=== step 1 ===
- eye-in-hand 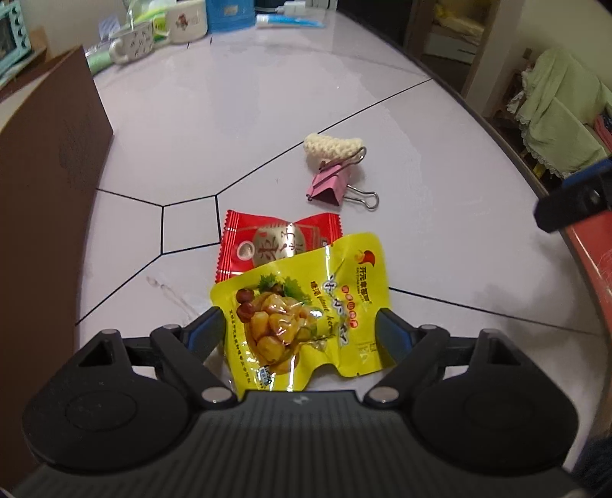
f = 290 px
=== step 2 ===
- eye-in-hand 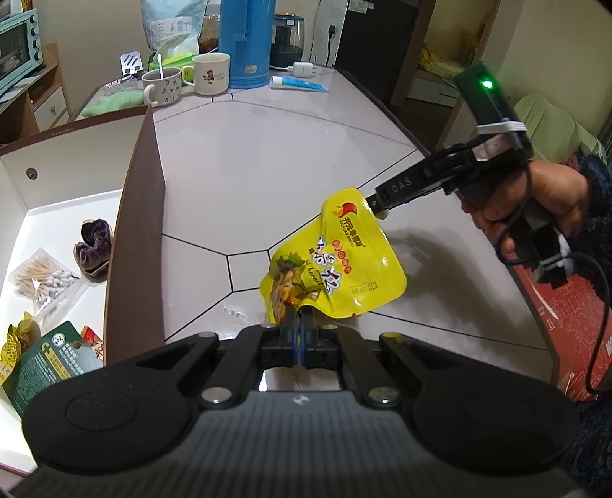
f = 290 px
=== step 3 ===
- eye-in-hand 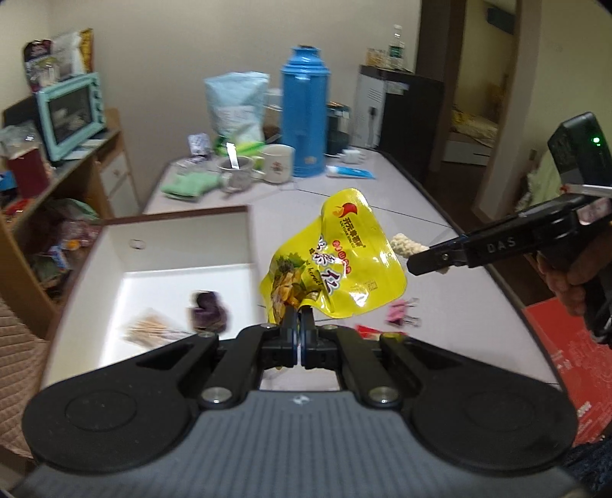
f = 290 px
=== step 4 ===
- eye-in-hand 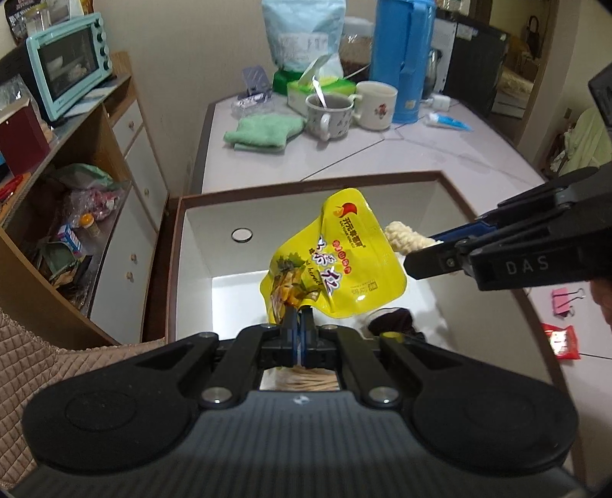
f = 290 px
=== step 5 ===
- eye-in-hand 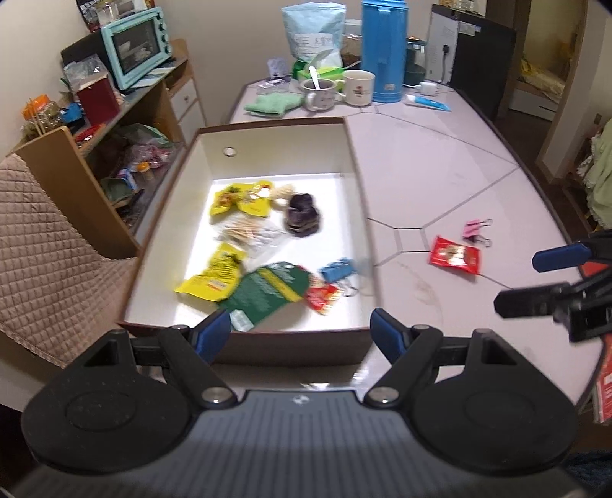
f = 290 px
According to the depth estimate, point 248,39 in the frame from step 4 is eight hundred eighty-five millimetres from the camera.
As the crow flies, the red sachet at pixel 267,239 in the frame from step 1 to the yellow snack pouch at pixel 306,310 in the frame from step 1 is fifty-four millimetres.
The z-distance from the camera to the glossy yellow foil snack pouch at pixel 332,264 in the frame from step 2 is one hundred sixty millimetres.
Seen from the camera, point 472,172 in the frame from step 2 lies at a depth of one hundred seventy-eight millimetres.
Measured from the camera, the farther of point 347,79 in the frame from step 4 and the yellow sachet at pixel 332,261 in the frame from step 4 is point 347,79 in the frame from step 4.
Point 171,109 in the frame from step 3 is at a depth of one thousand one hundred forty-five millimetres.
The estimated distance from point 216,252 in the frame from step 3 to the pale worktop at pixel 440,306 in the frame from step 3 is three hundred eighty-three millimetres.
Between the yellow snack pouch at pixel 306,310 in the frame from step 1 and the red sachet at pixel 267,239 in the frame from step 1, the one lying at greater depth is the red sachet.
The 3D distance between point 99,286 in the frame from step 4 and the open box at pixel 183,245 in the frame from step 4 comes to six hundred seventy-five millimetres.
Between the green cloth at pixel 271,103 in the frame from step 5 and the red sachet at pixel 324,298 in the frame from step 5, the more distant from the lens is the green cloth.
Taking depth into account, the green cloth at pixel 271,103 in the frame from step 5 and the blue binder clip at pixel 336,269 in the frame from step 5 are five hundred seven millimetres apart.
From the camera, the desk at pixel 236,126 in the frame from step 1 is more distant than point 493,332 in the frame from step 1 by one hundred seventy-eight millimetres.
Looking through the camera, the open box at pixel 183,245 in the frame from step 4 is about two hundred eight millimetres away.
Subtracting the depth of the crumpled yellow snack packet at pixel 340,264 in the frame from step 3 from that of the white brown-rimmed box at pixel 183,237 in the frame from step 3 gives two hundred sixty-seven millimetres.
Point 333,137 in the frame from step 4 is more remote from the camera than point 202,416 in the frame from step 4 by four hundred thirty-five millimetres.
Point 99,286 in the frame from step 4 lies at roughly six hundred sixty millimetres from the camera.
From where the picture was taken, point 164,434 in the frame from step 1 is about forty-three millimetres away.
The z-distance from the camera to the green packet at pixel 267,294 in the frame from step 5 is three hundred twenty-one millimetres.
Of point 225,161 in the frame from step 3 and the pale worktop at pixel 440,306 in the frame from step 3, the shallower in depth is the pale worktop at pixel 440,306 in the frame from step 3.
